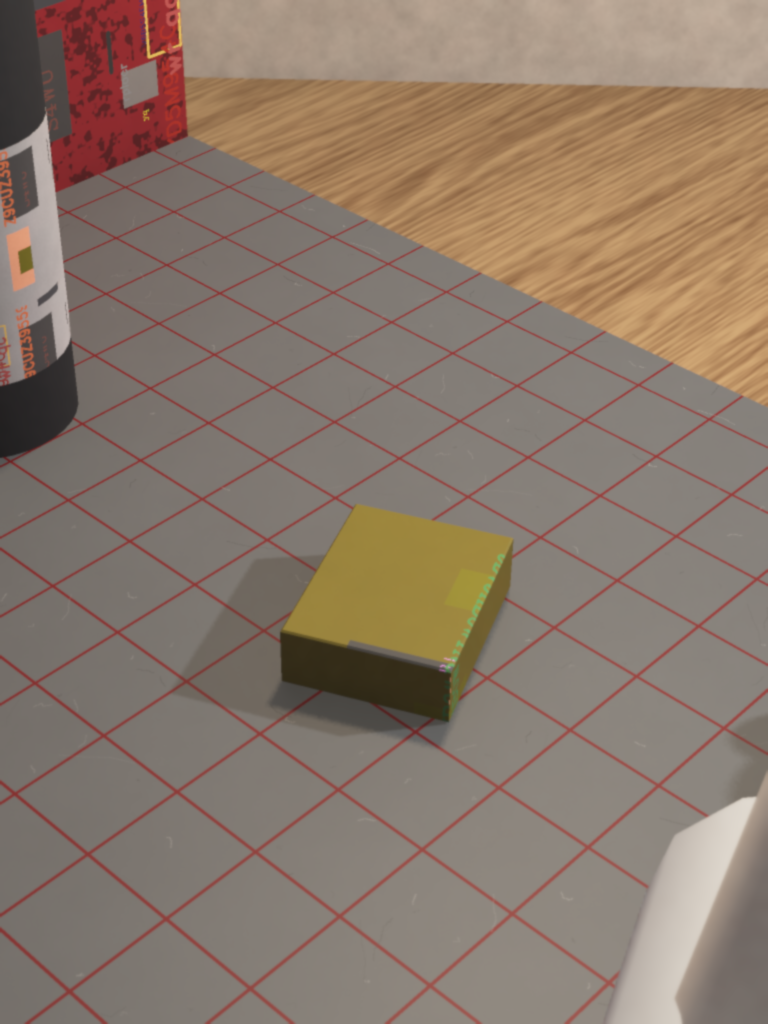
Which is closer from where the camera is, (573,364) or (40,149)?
(40,149)

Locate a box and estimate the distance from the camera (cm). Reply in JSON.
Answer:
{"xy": [397, 612], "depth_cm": 73.1}

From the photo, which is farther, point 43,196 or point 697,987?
point 43,196

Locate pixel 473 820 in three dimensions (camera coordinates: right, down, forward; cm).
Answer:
(3.4, 11.6, 68.0)

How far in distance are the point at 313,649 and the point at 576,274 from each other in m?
2.003

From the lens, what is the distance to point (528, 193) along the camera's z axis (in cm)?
285.7

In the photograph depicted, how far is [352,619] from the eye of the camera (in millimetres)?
727

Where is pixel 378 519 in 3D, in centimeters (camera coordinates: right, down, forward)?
(-0.2, 0.3, 77.9)

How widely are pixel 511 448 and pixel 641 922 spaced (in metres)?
0.433

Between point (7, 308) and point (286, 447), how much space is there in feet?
0.481

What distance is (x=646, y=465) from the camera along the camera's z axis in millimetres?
860

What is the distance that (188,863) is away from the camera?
662 millimetres

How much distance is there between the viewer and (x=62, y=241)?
40.34 inches

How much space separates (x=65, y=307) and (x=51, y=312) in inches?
0.70

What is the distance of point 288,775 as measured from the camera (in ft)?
2.289

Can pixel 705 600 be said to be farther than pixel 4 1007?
Yes

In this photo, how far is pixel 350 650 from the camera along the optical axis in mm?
715

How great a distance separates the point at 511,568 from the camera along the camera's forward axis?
0.781 m
